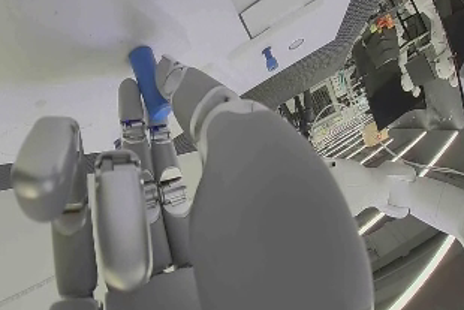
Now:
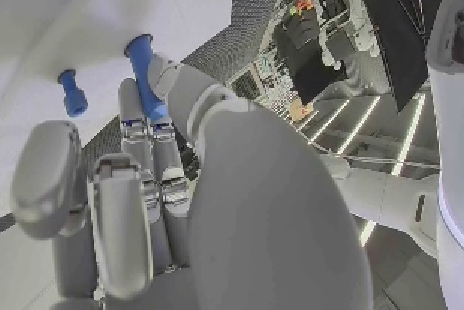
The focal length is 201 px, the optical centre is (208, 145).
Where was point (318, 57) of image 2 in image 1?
[396, 80]
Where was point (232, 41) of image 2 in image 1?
[330, 51]
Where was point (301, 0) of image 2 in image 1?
[382, 18]
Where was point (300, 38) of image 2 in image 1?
[379, 57]
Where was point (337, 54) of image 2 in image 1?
[416, 79]
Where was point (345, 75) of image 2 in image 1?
[423, 103]
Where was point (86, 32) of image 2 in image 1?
[284, 28]
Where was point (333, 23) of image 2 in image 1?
[413, 44]
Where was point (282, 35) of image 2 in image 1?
[361, 52]
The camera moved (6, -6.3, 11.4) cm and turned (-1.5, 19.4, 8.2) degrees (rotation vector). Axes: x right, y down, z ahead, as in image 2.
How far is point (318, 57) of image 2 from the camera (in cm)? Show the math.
In image 1: (396, 80)
Lens distortion: too large to triangulate
Depth by eye: about 280.8 cm
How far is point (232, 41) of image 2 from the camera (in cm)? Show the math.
In image 1: (330, 51)
Lens distortion: too large to triangulate
Depth by eye: about 30.0 cm
